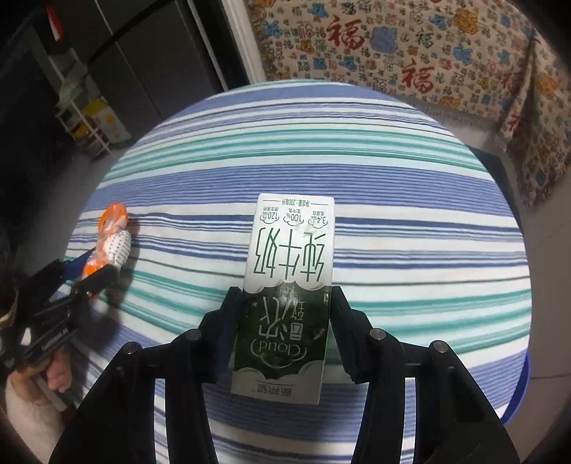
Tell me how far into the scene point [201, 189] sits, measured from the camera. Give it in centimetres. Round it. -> Looks like 21 centimetres.
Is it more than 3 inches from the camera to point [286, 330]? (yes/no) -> yes
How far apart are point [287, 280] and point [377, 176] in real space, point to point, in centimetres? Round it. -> It comes to 13 centimetres.
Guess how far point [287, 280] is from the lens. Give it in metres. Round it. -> It's 0.11 metres away.
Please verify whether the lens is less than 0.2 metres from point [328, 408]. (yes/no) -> yes
